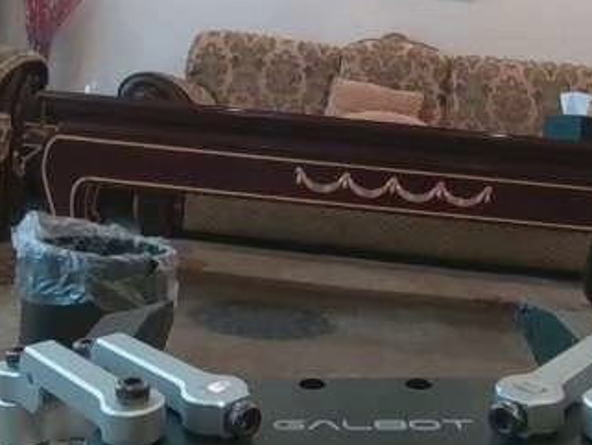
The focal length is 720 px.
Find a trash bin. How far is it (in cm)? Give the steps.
Location: (106, 277)
Edges: (16, 278), (176, 282)
Size in the image = sqrt((176 - 16)^2 + (282 - 278)^2) = 160 px
True size ≈ 23.2 cm
Depth = focal length * true size / size in the image = 720 * 23.2 / 160 = 104.4 cm
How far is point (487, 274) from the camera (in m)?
2.843
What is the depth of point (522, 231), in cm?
271.3
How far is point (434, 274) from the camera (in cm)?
272.4
